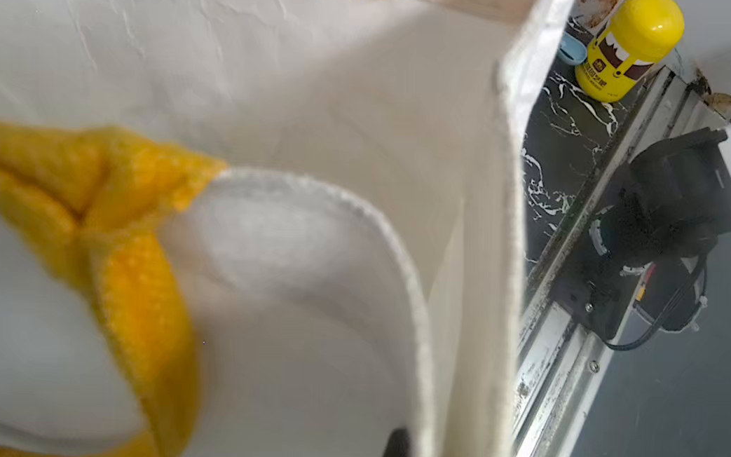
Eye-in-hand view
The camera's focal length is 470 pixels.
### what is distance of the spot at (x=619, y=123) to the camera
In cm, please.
54.7 cm.

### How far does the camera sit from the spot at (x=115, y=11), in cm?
19.3 cm.

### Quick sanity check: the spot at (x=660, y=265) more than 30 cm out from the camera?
Yes.

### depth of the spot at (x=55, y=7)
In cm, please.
20.1 cm.

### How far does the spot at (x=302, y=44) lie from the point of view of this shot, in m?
0.177 m.

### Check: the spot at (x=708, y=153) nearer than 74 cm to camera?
Yes.

